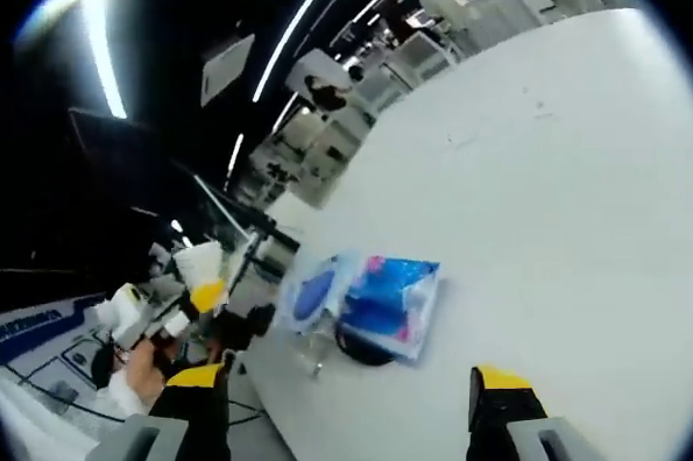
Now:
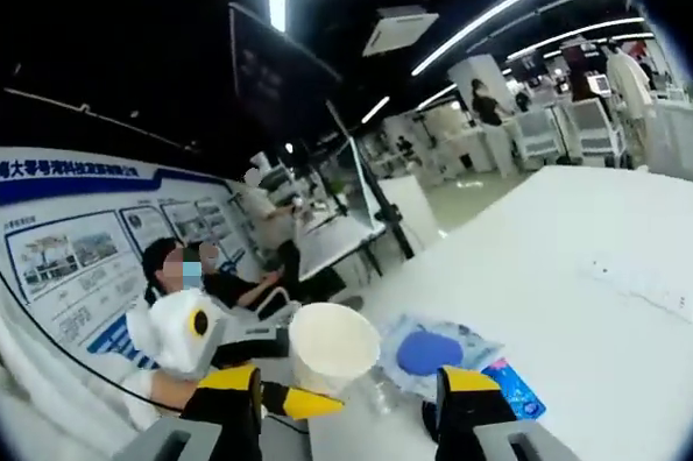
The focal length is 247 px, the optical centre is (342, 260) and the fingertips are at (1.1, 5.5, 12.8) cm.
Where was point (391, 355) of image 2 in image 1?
[291, 317]
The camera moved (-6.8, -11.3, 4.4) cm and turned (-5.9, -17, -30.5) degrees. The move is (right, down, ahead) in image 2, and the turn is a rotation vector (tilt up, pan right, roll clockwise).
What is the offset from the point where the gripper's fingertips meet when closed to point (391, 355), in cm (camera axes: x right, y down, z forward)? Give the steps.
In image 1: (291, 317)
Lens distortion: too large to triangulate
Estimated depth ≈ 34.3 cm
Right of the camera ≈ 7.3 cm
Down from the camera ≈ 14.2 cm
From the fingertips = (right, down, depth) − fingertips = (7.3, 14.2, 34.3) − (1.1, 5.5, 12.8) = (6.2, 8.7, 21.5) cm
Is that point where the fingertips would close? no
